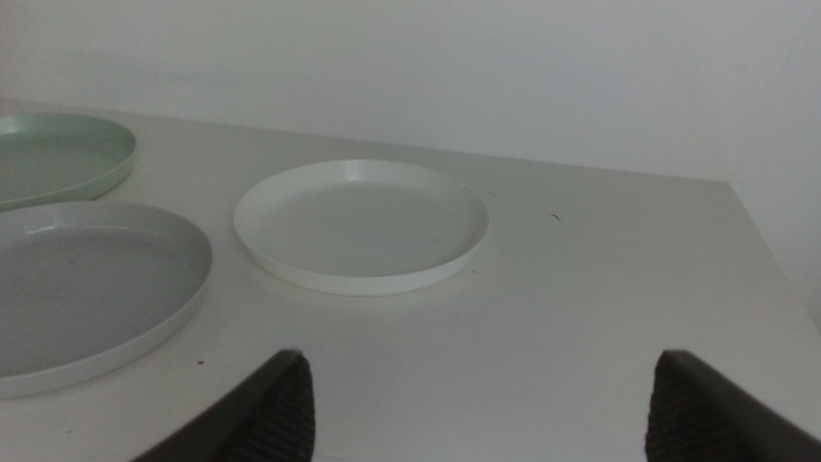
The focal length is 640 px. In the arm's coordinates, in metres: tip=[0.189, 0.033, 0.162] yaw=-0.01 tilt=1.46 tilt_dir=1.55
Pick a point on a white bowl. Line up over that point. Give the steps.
White bowl: at (362, 225)
Going straight down, the gripper lands: below the picture
Gap right in the picture ≈ -0.065 m
Gap up in the picture ≈ 0.349 m
Picture right, in the arm's axes = (cos(yaw), sin(yaw)) = (cos(-0.01), sin(-0.01)) = (1.000, -0.010)
Picture up, in the arm's axes = (-sin(yaw), cos(yaw)) = (0.010, 1.000)
Move = gap right × picture right + gap up × picture up = -0.065 × (1.000, -0.010) + 0.349 × (0.010, 1.000) = (-0.062, 0.350) m
Goal = tip + move = (0.189, 0.033) + (-0.062, 0.350) = (0.127, 0.383) m
Length of the move = √((-0.062)² + 0.350²) = 0.355 m
Lined up to begin with (within 0.02 m)? 0.355 ≥ 0.02, so no
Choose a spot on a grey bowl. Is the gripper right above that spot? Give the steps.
Grey bowl: at (83, 293)
Going straight down, the gripper lands: below the picture
Gap right in the picture ≈ -0.222 m
Gap up in the picture ≈ 0.242 m
Picture right, in the arm's axes = (cos(yaw), sin(yaw)) = (cos(-0.01), sin(-0.01)) = (1.000, -0.010)
Picture up, in the arm's axes = (-sin(yaw), cos(yaw)) = (0.010, 1.000)
Move = gap right × picture right + gap up × picture up = -0.222 × (1.000, -0.010) + 0.242 × (0.010, 1.000) = (-0.220, 0.244) m
Goal = tip + move = (0.189, 0.033) + (-0.220, 0.244) = (-0.031, 0.277) m
Length of the move = √((-0.220)² + 0.244²) = 0.329 m
Lined up (within 0.02 m)? 0.329 ≥ 0.02, so no
